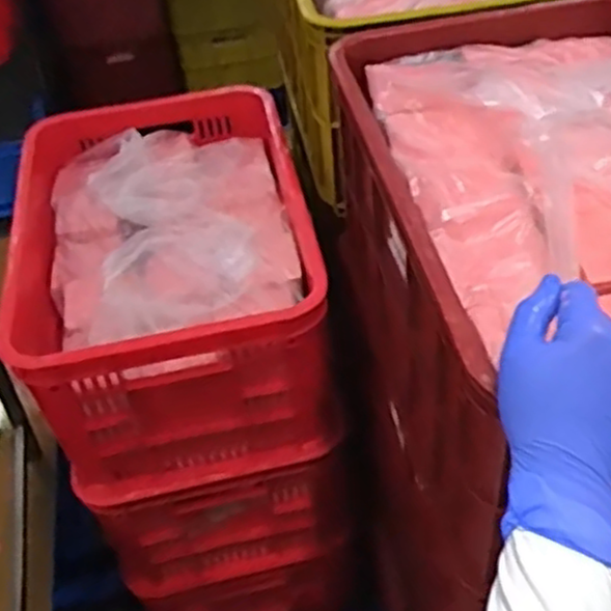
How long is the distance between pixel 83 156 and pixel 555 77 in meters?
0.78

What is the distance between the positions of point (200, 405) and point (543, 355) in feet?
1.88

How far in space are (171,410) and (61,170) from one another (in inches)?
20.21

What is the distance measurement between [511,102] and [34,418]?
1571 mm

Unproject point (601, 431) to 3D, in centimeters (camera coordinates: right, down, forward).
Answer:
(15.9, 6.7, 41.6)

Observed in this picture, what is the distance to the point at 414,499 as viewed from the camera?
888 mm

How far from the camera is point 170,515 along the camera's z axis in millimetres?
1060

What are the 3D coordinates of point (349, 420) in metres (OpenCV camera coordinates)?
(0.056, 0.148, 1.004)

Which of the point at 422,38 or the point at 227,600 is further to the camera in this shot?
the point at 227,600

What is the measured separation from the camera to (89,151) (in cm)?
126.3

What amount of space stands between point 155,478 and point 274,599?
0.40 m

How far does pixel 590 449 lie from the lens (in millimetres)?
416

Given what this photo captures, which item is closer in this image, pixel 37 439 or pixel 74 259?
pixel 74 259

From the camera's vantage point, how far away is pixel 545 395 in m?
0.43

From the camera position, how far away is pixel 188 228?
1.04 m

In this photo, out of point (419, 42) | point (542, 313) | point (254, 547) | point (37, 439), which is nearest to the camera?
point (542, 313)

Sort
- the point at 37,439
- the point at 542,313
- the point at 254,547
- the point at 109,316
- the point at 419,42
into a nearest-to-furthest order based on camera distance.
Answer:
1. the point at 542,313
2. the point at 419,42
3. the point at 109,316
4. the point at 254,547
5. the point at 37,439

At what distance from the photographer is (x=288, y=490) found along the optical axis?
1.08m

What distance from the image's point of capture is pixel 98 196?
3.813 ft

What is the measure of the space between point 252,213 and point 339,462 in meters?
0.36

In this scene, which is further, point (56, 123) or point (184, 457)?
point (56, 123)

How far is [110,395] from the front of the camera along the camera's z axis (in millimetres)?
899

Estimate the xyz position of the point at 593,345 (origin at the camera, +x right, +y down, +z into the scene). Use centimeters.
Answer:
(15.5, 2.2, 41.8)
